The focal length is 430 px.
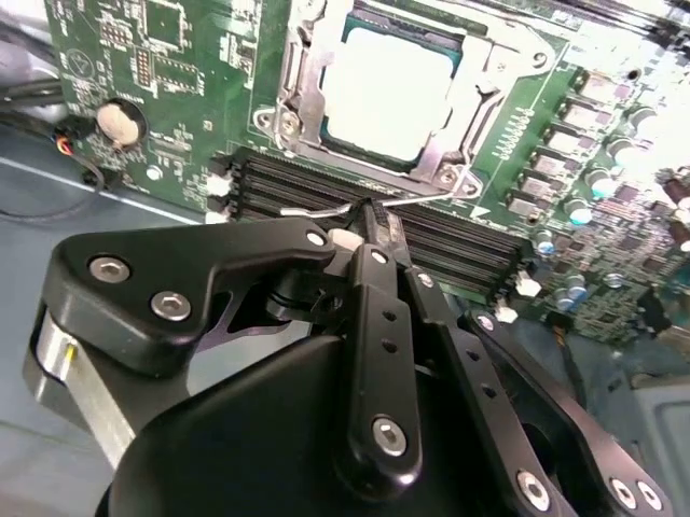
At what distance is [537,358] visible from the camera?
21.4cm

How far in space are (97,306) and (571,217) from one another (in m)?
0.175

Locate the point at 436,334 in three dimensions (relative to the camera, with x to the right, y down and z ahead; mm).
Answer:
(22, 19, 104)

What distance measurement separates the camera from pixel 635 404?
6.92 inches

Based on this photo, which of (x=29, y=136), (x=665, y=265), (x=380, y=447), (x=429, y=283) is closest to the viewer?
(x=380, y=447)

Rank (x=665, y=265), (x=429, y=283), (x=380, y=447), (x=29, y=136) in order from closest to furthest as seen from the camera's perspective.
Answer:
(x=380, y=447)
(x=429, y=283)
(x=665, y=265)
(x=29, y=136)

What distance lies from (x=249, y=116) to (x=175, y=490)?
0.537 ft

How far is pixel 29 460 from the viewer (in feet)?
0.426

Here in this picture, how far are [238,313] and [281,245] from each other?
21 mm

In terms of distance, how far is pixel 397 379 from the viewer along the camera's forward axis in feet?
0.253

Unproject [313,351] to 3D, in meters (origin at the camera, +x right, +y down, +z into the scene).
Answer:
(-0.006, 0.019, 0.085)

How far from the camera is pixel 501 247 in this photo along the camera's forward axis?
20.1 cm

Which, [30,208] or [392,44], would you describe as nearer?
[392,44]

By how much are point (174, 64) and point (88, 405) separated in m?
0.154

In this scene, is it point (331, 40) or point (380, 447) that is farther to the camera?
point (331, 40)

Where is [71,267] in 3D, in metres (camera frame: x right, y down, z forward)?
(-0.045, 0.002, 0.070)

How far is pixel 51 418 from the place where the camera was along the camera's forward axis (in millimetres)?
141

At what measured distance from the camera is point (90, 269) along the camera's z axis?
0.072m

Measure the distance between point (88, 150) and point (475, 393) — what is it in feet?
0.723

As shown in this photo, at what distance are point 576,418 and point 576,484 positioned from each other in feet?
0.051

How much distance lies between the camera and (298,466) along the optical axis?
0.203ft

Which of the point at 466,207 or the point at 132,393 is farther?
the point at 466,207

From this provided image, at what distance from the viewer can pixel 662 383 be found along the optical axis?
175 mm
